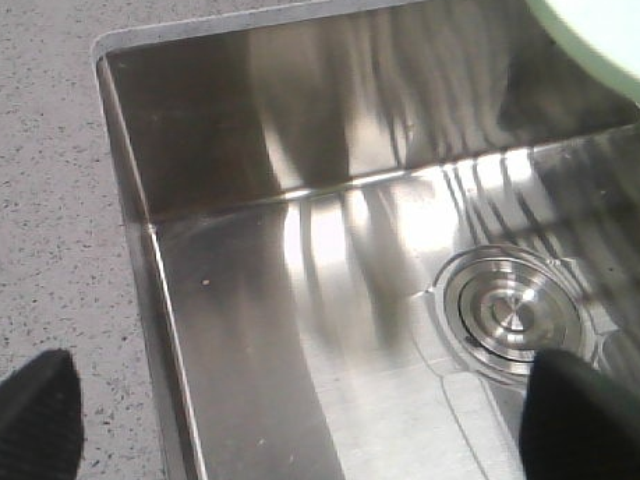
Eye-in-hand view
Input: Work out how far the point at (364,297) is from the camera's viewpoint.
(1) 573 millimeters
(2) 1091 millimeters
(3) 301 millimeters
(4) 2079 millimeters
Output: 1
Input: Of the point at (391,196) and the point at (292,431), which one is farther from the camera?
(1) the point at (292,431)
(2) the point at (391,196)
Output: 2
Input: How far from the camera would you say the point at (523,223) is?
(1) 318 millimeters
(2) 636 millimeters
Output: 2
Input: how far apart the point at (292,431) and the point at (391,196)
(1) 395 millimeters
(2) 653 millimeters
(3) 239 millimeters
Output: 3
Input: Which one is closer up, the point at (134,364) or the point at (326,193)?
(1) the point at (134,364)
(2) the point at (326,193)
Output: 1
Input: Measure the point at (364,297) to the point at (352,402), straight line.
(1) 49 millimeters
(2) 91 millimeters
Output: 2
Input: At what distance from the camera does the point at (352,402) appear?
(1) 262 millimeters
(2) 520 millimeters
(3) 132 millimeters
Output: 2
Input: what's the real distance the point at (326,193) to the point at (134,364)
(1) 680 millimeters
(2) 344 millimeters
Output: 2
